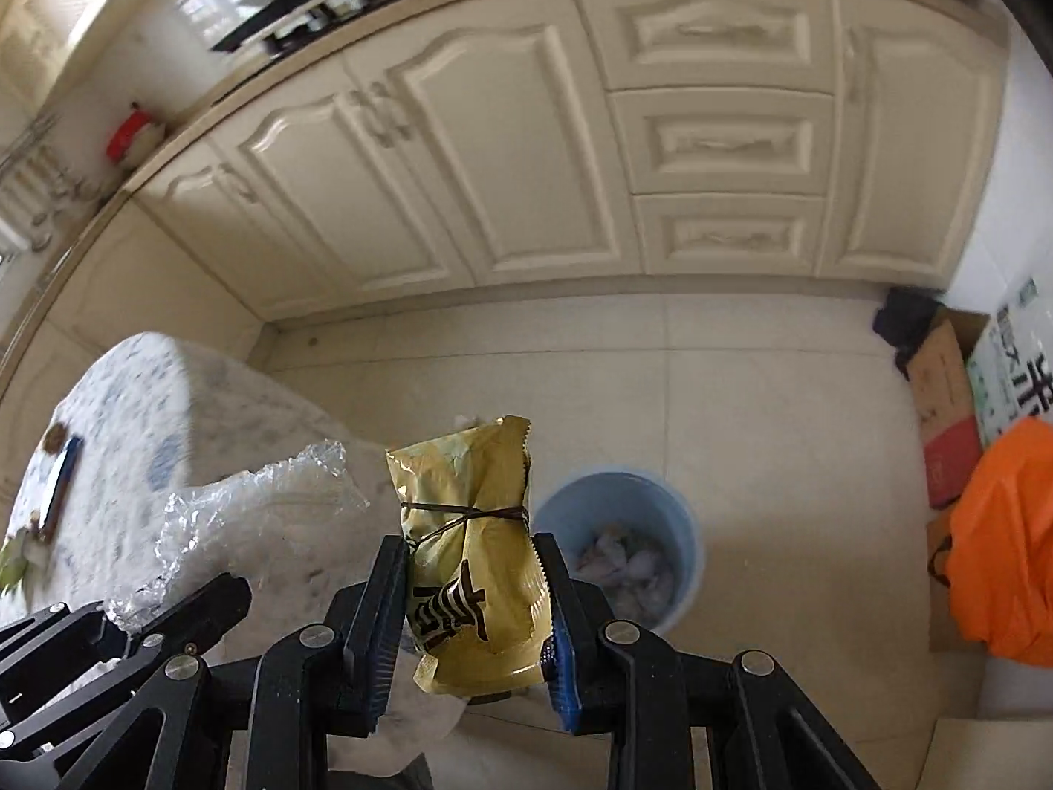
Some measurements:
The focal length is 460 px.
In camera coordinates, the gold snack bag has a depth of 9.4cm.
Side to side, the width of the gold snack bag is about 3.0cm.
Judging by eye, the light blue bin is 63.4cm from the camera.
